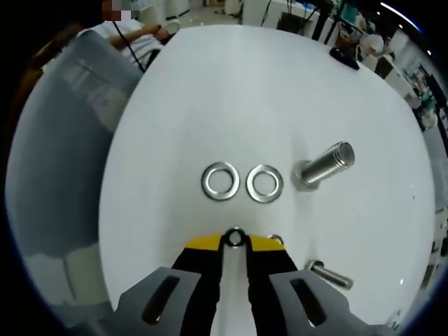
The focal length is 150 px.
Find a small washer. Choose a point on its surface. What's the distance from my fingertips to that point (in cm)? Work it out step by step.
Where the fingertips would meet: pixel (233, 239), depth ≈ 12.5 cm
Small washer: pixel (257, 196), depth ≈ 13.1 cm
Forward = object depth − fingertip depth = 13.1 − 12.5 = 0.6 cm
Right of the fingertips ≈ 2.1 cm
Down from the fingertips ≈ -3.9 cm
Straight-line distance = √(forward² + right² + down²) = √(0.6² + 2.1² + (-3.9)²) = 4.5 cm
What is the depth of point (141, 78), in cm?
18.8
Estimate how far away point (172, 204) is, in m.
0.13
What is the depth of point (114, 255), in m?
0.11
